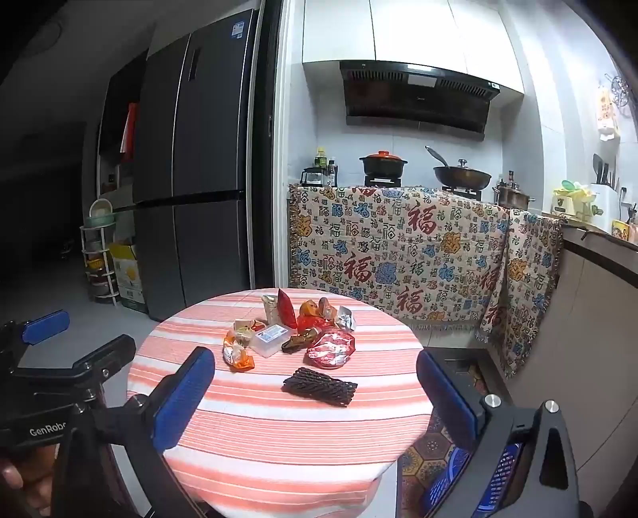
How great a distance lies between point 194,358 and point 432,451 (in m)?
0.906

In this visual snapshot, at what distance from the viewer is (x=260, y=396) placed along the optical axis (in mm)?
373

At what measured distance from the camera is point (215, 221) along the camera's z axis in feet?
3.334

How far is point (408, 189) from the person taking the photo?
90.2 cm

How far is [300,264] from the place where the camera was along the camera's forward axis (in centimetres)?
108.9

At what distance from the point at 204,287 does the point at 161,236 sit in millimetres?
370

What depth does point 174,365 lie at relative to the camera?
1.375 ft

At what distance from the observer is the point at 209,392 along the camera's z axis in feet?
1.212

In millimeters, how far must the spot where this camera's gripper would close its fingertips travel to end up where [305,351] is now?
393

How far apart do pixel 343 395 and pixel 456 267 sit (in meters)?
0.787

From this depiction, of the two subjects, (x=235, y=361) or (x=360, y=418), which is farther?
(x=235, y=361)

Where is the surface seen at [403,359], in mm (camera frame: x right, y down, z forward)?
(189, 176, 473)

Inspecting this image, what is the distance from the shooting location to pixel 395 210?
89.5cm

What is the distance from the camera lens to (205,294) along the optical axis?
1155 mm

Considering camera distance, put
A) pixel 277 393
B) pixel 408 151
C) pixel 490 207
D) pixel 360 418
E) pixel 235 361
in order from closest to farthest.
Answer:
pixel 360 418
pixel 277 393
pixel 235 361
pixel 490 207
pixel 408 151

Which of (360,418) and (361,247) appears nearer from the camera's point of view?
(360,418)

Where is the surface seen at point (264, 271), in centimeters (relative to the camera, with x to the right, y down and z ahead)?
(-21.7, -1.9, 109.3)

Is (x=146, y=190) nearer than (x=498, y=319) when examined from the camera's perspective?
No

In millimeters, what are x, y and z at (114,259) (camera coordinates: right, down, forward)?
(-1490, -122, 1399)

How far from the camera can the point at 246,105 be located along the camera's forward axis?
0.838m

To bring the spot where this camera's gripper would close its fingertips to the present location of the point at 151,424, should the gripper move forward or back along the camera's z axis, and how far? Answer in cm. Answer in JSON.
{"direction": "back", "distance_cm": 7.2}

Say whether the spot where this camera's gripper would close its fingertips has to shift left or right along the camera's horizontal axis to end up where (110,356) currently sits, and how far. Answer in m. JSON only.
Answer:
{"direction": "left", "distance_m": 0.128}

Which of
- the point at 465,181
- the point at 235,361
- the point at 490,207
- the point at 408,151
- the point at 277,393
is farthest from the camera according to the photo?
the point at 408,151

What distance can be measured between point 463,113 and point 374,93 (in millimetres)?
528

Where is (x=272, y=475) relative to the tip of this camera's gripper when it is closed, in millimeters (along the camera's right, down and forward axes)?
(-55, 224, 111)

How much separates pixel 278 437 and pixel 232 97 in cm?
116.6

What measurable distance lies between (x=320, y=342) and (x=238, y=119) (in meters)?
0.929
